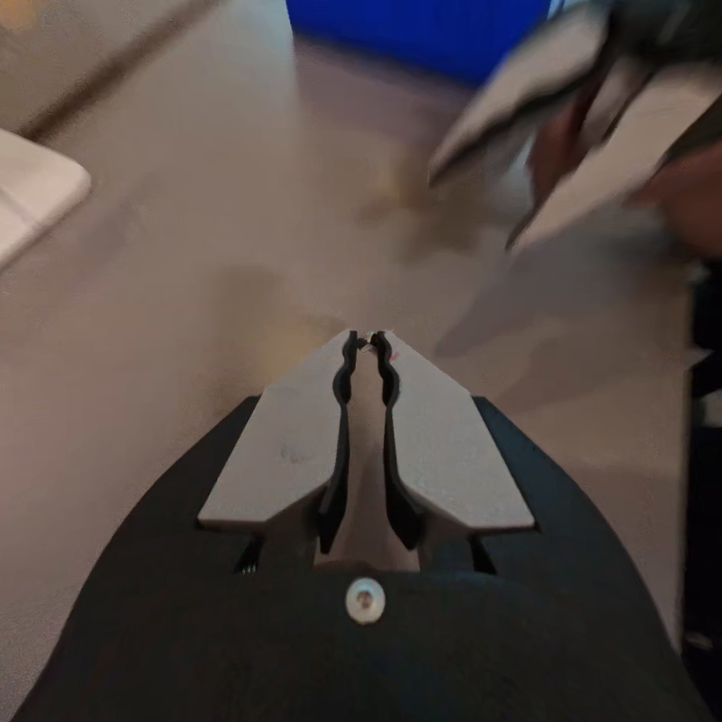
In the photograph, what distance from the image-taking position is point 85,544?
19.5cm

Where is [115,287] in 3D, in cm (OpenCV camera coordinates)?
(-18.5, -5.5, 26.2)

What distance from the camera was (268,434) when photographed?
0.08m

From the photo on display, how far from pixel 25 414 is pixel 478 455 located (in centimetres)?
28.3

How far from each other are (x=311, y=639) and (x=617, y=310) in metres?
0.31

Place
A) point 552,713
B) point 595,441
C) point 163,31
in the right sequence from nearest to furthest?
1. point 552,713
2. point 595,441
3. point 163,31

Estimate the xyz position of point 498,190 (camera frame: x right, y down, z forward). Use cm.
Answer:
(12.9, -15.8, 31.3)

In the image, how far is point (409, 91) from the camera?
1.211ft

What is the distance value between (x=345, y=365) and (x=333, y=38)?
1.567ft

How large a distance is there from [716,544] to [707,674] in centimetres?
8.1

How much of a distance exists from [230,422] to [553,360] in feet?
0.78

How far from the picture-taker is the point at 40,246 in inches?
10.85

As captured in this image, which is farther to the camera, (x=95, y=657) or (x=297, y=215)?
(x=297, y=215)

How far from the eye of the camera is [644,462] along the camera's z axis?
218 millimetres

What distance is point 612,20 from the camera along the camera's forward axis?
0.503ft

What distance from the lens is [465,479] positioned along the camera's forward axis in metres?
0.07

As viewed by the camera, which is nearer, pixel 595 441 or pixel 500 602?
pixel 500 602

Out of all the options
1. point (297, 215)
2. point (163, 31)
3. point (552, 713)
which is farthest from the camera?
point (163, 31)

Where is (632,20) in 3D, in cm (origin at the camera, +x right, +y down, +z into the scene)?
(12.0, -15.0, 14.8)

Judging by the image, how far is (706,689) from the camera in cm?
20.9

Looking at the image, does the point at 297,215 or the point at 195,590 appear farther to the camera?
the point at 297,215

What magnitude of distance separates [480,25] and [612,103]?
0.25 meters

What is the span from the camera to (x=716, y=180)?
0.708 ft
